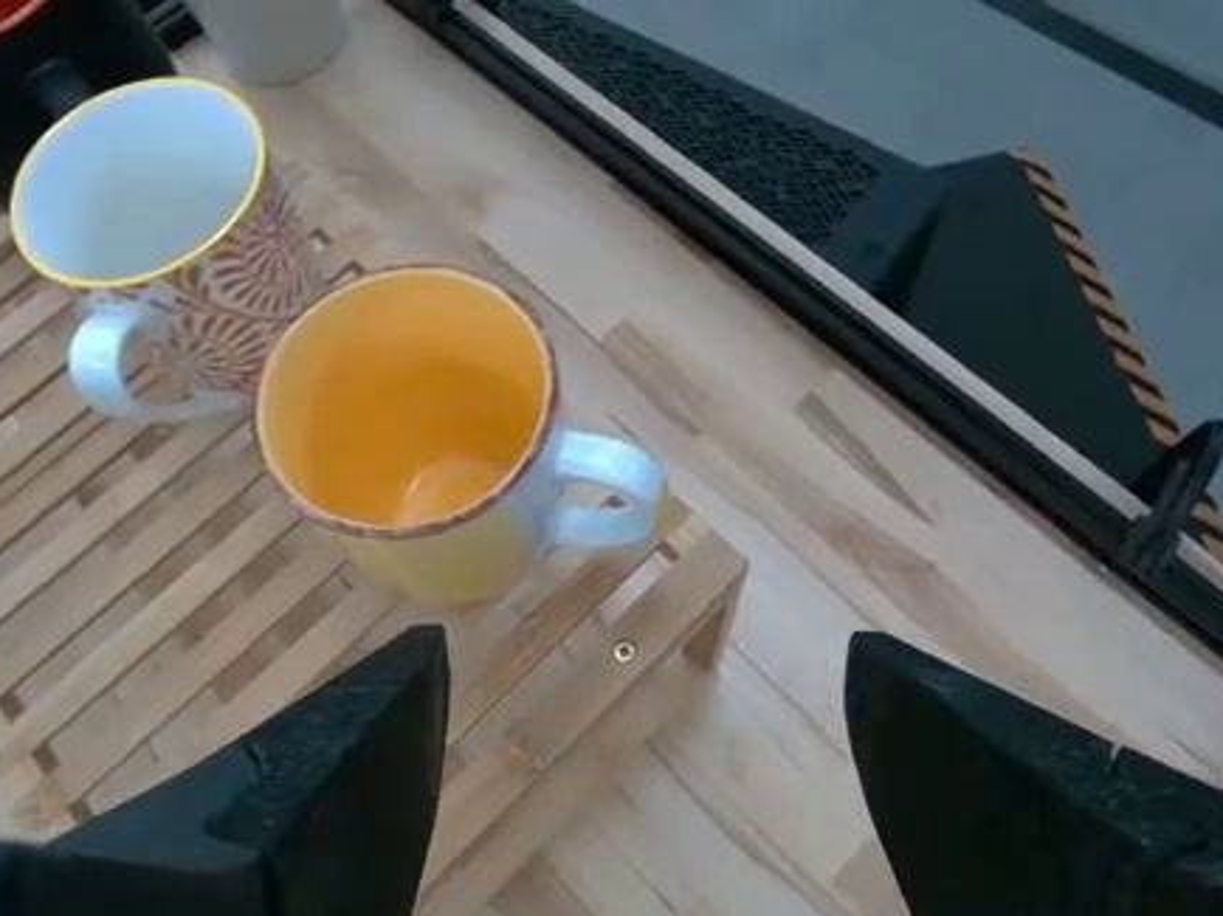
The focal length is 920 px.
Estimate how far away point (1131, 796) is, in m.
0.067
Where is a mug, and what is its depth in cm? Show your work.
Pixel: (156, 224)
Opposite edges: (78, 291), (292, 204)
Size in the image = √((292 - 78)² + (291 - 204)²) = 231 px
True size ≈ 7.3 cm
Depth = focal length × true size / size in the image = 920 × 7.3 / 231 = 29.1 cm
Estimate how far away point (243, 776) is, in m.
0.069
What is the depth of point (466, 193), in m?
0.631
